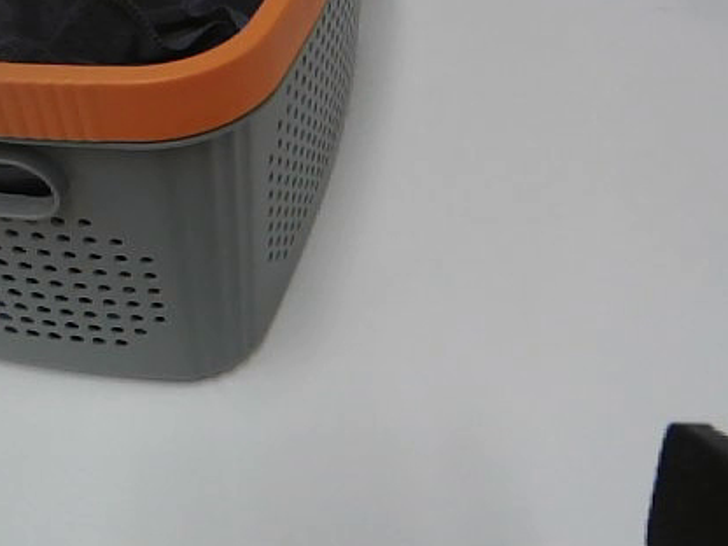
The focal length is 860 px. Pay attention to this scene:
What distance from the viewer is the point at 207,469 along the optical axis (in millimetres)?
388

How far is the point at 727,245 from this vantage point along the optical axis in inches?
19.44

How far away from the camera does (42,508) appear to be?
1.220 ft

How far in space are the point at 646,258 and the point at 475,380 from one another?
131mm

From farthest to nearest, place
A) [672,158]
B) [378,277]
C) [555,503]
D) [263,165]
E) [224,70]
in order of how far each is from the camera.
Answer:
[672,158] → [378,277] → [555,503] → [263,165] → [224,70]

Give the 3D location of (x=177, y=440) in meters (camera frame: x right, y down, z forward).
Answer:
(-0.086, 0.077, 0.397)

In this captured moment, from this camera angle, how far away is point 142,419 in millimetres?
403

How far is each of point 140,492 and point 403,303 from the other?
163 millimetres

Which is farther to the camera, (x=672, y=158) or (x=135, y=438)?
(x=672, y=158)

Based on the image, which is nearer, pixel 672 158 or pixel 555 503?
pixel 555 503

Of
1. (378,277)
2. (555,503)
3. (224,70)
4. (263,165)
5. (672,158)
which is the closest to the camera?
(224,70)

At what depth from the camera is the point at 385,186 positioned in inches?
20.21

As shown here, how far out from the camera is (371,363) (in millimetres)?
430

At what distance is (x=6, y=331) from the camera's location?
38.7 cm

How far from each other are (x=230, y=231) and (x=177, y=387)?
0.112m

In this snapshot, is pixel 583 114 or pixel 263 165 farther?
pixel 583 114

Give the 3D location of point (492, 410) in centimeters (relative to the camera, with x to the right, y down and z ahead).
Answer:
(6.1, 6.5, 41.6)

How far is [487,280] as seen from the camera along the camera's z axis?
18.47 inches

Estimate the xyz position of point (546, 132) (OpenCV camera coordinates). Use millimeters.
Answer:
(115, -89, 552)

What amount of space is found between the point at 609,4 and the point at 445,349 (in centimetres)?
34.9

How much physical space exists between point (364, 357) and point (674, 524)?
0.316 meters

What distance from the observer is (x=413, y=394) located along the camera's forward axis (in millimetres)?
419

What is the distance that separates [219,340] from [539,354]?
161 mm
